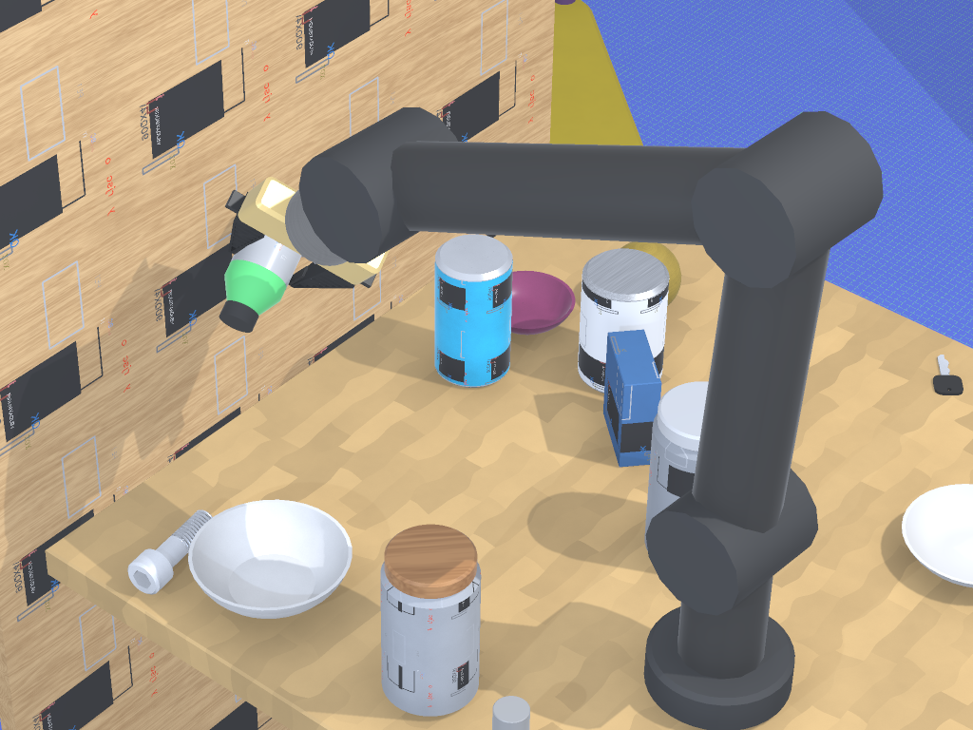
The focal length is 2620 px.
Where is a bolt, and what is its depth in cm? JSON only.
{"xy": [167, 555], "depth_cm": 206.2}
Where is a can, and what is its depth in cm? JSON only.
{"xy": [472, 310], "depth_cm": 221.3}
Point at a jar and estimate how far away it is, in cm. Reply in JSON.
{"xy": [430, 620], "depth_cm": 189.2}
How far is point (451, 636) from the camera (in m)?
1.907
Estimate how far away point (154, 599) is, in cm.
205.6
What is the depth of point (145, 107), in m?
2.063
